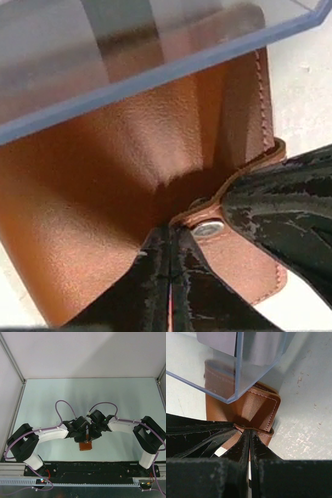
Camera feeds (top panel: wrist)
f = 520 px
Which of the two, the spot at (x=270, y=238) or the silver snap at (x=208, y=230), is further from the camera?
The silver snap at (x=208, y=230).
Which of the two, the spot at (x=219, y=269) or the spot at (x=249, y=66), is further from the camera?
The spot at (x=219, y=269).
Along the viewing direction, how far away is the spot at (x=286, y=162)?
I'd estimate 12.6 cm.
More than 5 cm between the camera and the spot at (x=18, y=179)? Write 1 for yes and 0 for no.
1
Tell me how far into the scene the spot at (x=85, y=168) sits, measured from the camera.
13.7 cm or so.
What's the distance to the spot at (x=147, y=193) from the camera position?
Looks like 14.5 cm.
